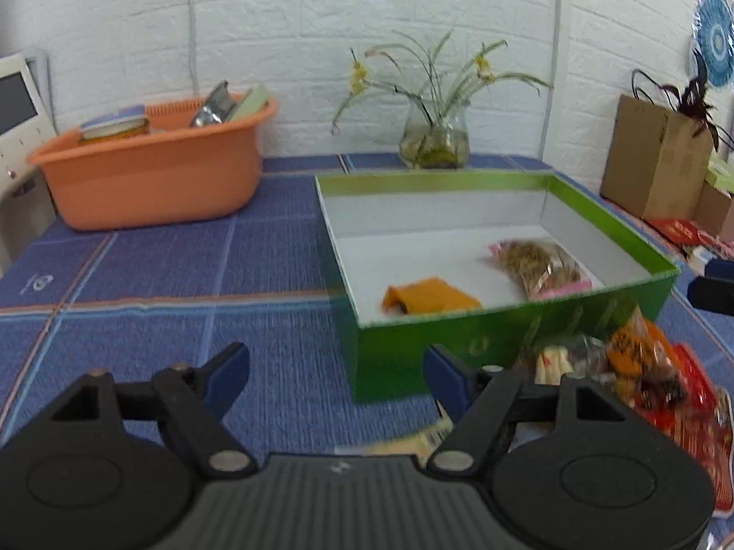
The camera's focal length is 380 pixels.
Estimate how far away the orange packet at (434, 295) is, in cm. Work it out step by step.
Actual span ≈ 6.5 cm
Endpoints: (382, 299), (465, 293)
Apparent span = √((465 − 382)² + (299 − 293)²) = 83 px
Distance from the camera = focal length × actual span ÷ apparent span = 380 × 6.5 ÷ 83 = 29.8 cm
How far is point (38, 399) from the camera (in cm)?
19.8
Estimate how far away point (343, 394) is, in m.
0.23
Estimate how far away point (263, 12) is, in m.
0.51
